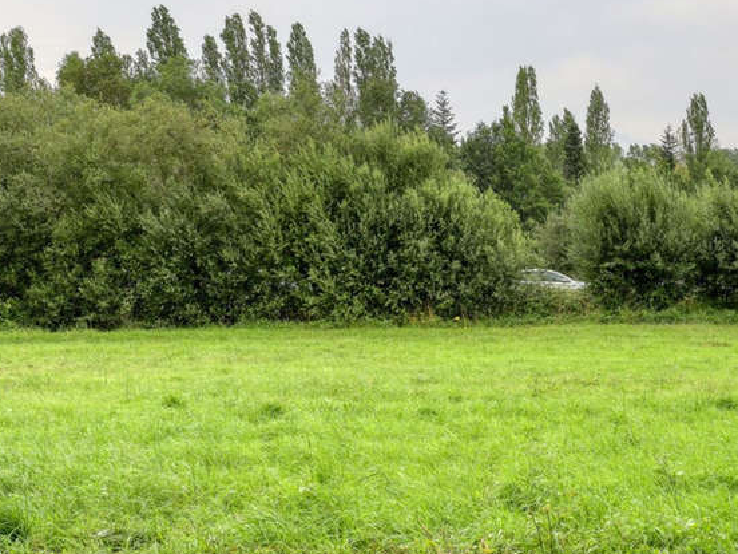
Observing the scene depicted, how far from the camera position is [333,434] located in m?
7.15

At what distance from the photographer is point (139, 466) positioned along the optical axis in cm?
624

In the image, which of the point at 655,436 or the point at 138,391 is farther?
the point at 138,391

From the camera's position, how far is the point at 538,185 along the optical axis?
52.7m

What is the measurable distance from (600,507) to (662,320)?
17.4m

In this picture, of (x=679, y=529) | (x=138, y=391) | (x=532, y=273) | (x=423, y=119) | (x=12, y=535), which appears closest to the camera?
(x=679, y=529)

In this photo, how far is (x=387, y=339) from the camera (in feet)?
60.5

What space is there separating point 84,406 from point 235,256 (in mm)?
13973

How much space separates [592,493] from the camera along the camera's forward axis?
4906 mm

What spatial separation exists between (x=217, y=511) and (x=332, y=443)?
5.64 feet

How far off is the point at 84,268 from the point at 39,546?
1941 centimetres

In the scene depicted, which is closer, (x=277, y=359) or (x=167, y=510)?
(x=167, y=510)

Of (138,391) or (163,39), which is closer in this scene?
(138,391)

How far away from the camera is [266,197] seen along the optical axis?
23200 mm

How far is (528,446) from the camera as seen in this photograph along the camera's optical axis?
633 cm

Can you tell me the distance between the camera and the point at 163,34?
260 ft

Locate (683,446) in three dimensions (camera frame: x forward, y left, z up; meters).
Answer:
(5.98, -2.45, -1.33)

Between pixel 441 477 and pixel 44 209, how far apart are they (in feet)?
66.4

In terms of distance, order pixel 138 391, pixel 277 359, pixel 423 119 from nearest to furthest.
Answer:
pixel 138 391, pixel 277 359, pixel 423 119

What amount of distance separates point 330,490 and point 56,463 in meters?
2.25

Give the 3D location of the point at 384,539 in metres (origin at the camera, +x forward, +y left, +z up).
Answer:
(4.45, -0.10, -1.42)

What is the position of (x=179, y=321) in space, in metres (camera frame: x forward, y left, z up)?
(23.18, 4.95, -1.20)

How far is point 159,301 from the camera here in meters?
23.1
